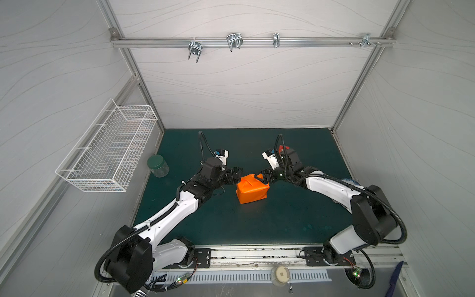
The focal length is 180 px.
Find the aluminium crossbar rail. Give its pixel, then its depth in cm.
(378, 42), 81.6 cm
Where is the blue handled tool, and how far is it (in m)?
(394, 277), 0.712 m
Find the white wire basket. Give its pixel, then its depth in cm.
(106, 157), 70.0 cm
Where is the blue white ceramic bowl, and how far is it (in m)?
(349, 181), 0.939 m
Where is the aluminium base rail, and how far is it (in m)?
(268, 257), 0.765 m
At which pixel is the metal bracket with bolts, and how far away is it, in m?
(367, 40), 0.786 m
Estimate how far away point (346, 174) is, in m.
1.048
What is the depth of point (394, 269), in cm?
72.7
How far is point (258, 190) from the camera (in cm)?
81.4
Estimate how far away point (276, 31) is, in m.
0.812
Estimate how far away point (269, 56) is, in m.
0.893
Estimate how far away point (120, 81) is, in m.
0.850
